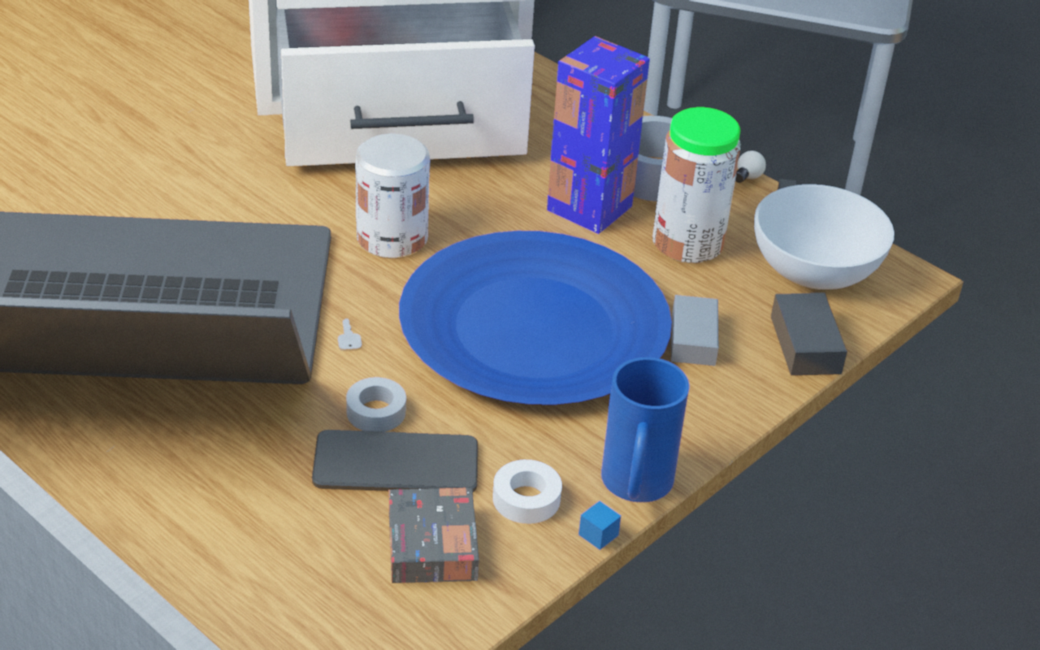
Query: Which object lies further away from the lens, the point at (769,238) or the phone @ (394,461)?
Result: The point at (769,238).
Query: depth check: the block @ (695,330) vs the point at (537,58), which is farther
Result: The point at (537,58) is deeper.
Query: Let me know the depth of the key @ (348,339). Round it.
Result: Maybe 1.6 m.
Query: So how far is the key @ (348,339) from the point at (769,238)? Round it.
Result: They're about 0.5 m apart.
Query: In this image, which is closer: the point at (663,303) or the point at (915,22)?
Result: The point at (663,303) sits closer.
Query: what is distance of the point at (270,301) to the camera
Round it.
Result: Somewhere near 1.6 m.
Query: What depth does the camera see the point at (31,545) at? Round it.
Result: Roughly 1.2 m.
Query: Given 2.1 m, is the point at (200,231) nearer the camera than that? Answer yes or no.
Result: Yes
